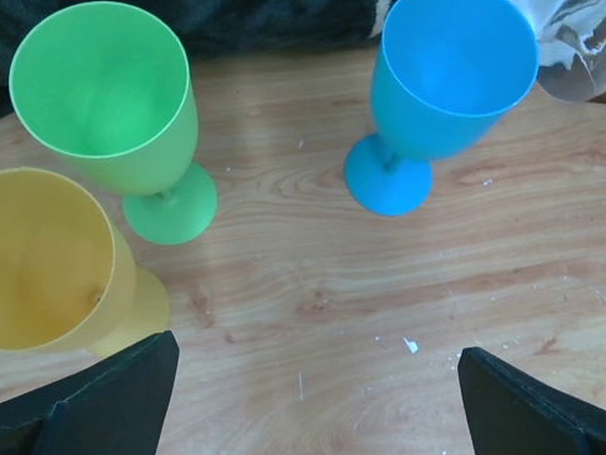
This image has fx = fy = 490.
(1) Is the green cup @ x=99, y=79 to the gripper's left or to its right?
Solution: left
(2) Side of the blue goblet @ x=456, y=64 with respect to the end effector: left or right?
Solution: right
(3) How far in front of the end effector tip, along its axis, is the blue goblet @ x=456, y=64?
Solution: about 23.0 cm
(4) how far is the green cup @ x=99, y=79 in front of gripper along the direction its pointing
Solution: about 19.2 cm
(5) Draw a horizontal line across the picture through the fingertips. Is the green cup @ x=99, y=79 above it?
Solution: yes
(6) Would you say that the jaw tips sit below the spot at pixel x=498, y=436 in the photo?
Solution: no
